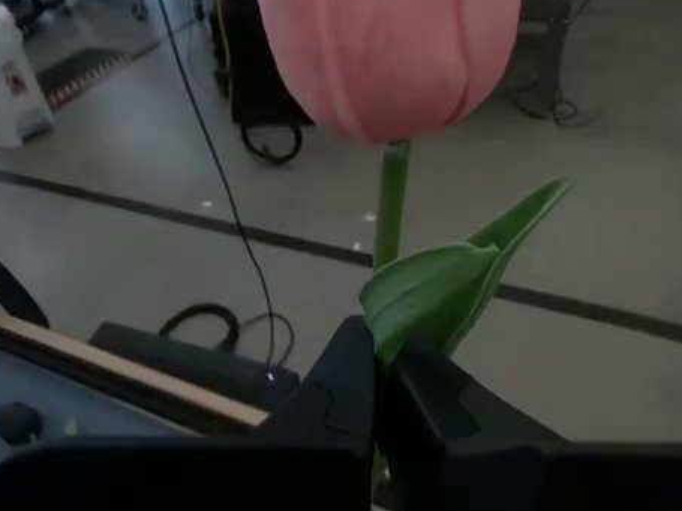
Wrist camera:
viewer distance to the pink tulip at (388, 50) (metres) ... 0.075
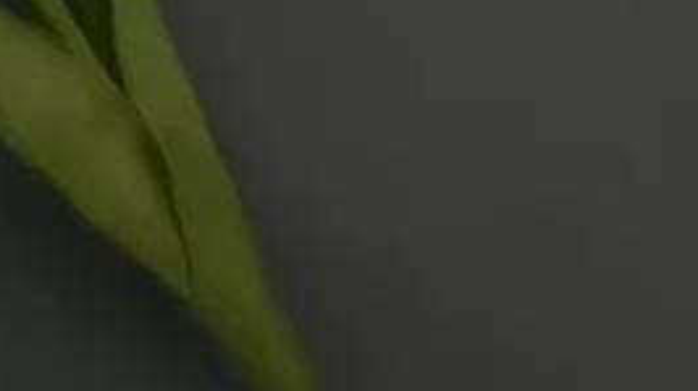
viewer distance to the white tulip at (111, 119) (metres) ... 0.120
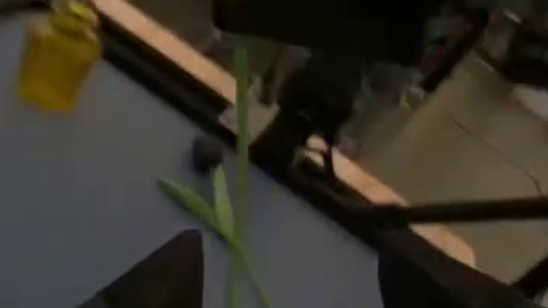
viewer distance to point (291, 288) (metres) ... 0.512
